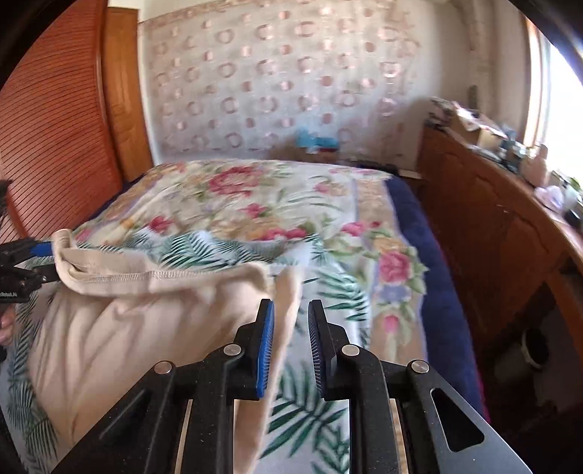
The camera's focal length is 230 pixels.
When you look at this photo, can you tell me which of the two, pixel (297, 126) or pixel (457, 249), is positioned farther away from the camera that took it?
pixel (297, 126)
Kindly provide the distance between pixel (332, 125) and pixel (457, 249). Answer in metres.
about 1.24 m
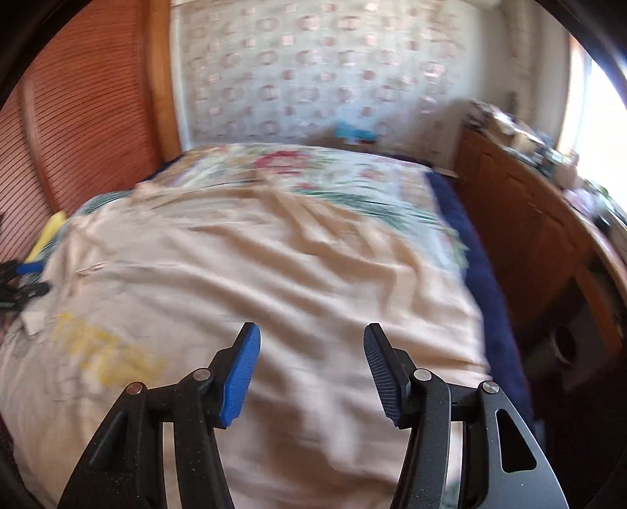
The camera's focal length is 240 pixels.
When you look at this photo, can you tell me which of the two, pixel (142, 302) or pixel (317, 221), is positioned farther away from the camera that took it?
pixel (317, 221)
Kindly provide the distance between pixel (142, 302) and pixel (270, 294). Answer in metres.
about 0.12 m
